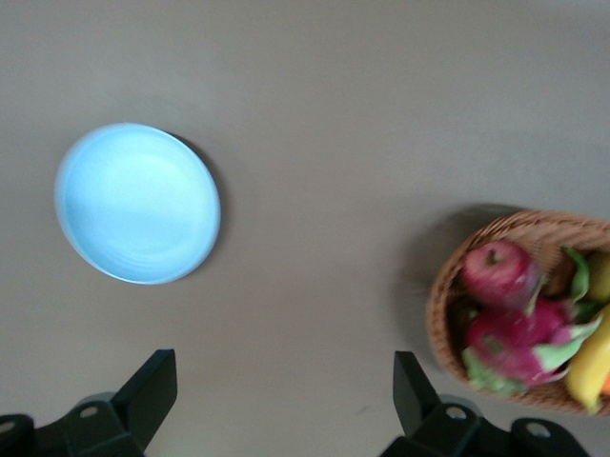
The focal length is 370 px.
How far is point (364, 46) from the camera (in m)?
0.433
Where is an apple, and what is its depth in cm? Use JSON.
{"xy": [500, 275], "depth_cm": 36.4}
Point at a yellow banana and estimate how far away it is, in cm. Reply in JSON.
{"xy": [589, 366], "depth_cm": 41.1}
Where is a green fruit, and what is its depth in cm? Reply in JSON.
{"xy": [596, 267], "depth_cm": 44.9}
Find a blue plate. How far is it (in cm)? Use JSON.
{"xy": [138, 202], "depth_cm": 46.7}
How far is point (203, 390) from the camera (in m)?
0.533
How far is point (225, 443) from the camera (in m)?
0.551
